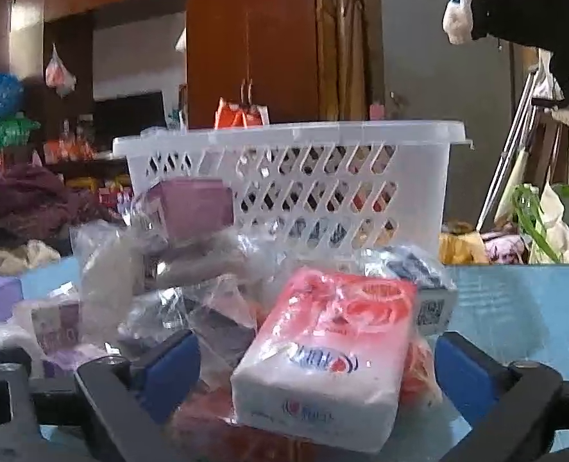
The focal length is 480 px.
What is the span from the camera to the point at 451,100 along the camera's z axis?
2.592 metres

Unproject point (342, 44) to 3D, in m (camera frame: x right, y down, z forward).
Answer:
(0.335, -1.120, 2.706)

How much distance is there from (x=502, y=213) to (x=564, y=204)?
1.028m

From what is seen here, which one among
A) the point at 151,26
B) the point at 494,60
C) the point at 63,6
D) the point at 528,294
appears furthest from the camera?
the point at 151,26

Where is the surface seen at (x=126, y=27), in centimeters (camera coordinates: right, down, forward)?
(-119.8, -150.1, 319.2)

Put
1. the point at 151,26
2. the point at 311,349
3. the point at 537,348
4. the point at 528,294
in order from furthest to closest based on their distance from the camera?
the point at 151,26 > the point at 528,294 > the point at 537,348 > the point at 311,349

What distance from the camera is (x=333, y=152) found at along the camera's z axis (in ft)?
1.027

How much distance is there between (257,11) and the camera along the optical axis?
247.2cm

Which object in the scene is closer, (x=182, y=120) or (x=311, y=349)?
(x=311, y=349)

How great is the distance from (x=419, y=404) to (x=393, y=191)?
15.4cm

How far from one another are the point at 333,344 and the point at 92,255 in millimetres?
165

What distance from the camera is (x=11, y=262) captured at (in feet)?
3.198

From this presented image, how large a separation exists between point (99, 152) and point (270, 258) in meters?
3.117

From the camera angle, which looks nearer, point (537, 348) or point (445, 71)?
point (537, 348)

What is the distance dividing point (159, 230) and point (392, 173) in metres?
0.156

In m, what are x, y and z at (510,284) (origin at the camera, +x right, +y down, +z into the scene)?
(0.182, 0.044, 0.356)

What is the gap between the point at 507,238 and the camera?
3.683 ft

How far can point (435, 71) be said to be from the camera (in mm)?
2581

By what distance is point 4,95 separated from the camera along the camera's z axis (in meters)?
2.831

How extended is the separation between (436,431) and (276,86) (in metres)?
2.511

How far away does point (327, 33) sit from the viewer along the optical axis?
8.356ft

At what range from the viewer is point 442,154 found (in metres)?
0.309

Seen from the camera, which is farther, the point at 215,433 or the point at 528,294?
the point at 528,294
